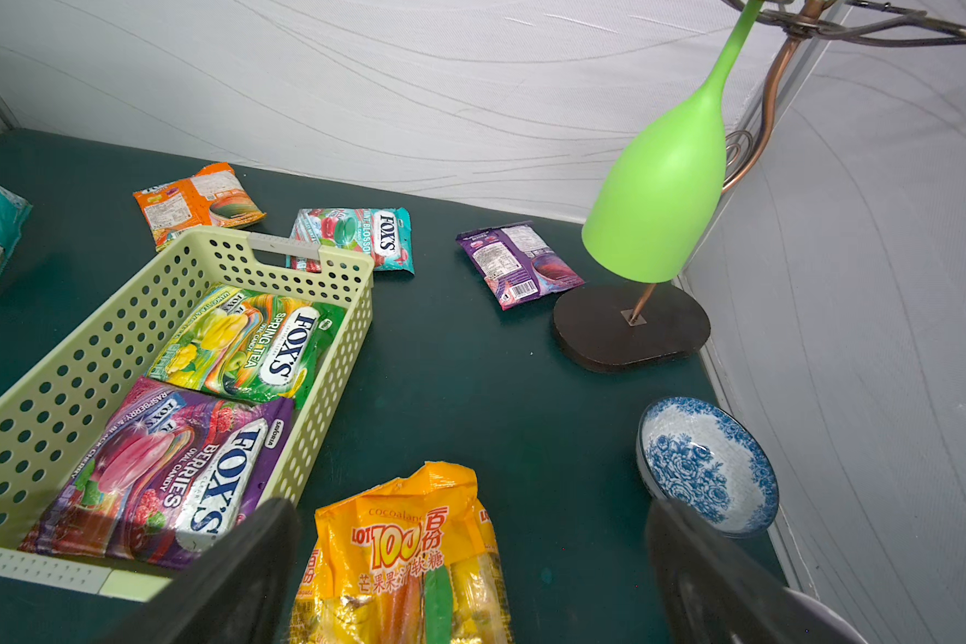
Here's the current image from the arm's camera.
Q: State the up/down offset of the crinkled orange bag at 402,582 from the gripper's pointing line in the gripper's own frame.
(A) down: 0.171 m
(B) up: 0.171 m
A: A
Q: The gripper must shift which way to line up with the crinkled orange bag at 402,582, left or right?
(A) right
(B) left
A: B
